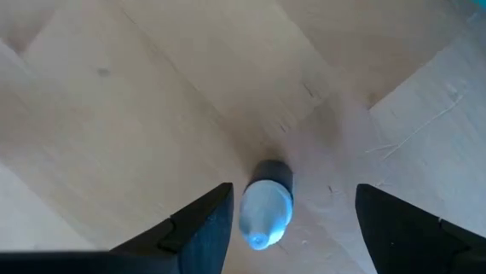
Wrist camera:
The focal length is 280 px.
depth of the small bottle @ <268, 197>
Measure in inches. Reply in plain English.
The estimated depth of the small bottle @ <268, 197> from the camera is 3.5in.
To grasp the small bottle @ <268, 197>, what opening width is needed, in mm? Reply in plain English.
The small bottle @ <268, 197> is roughly 18mm across.
